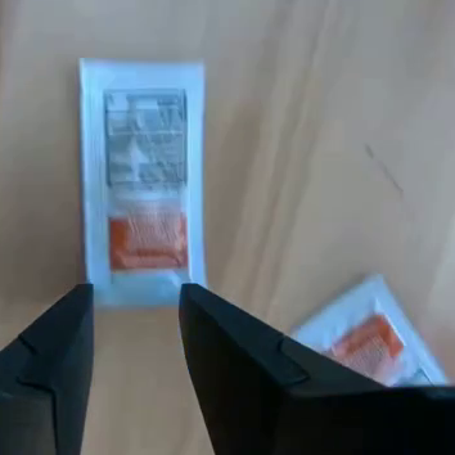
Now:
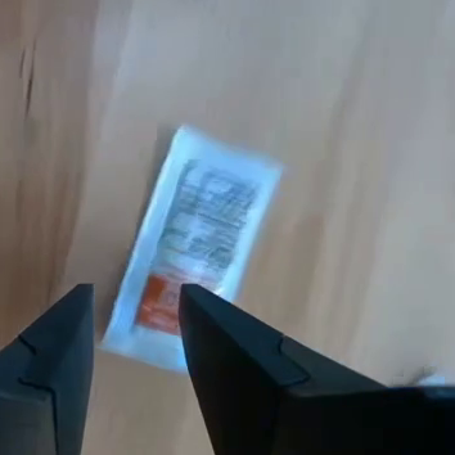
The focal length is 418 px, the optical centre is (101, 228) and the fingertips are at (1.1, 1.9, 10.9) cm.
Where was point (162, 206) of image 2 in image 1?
[96, 145]
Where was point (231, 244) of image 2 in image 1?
[179, 161]
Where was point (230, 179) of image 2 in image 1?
[156, 93]
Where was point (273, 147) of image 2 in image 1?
[192, 47]
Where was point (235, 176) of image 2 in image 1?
[160, 89]
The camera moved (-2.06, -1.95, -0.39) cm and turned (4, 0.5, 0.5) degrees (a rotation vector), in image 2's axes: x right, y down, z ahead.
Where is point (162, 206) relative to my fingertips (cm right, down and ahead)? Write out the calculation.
Same point in image 1: (96, 145)
Lens distortion: small
Without the rotation = (96, 145) rotated by (-4, -0.5, -0.5) degrees = (92, 175)
Parallax in x = 92 - 162 = -70 px
Pixels from centre = 92 - 101 = -9 px
Depth = (focal length × move right - pixels from centre × move ahead) / parallax = (418 × (-2.06) - (-9) × (-0.39)) / (-70) = (-861.08 - 3.51) / (-70) = -864.59 / (-70) = 12.4 cm
Right of the camera = (x - centre x) × depth / focal length = (162 - 101) × 12.4 / 418 = 1.8 cm
Down from the camera = (y - centre y) × depth / focal length = (206 - 228) × 12.4 / 418 = -0.7 cm
Offset = (right, down, depth) - fingertips = (1.8, -0.7, 12.4) - (1.1, 1.9, 10.9) = (0.7, -2.6, 1.5) cm
Is that point where the fingertips would close? no
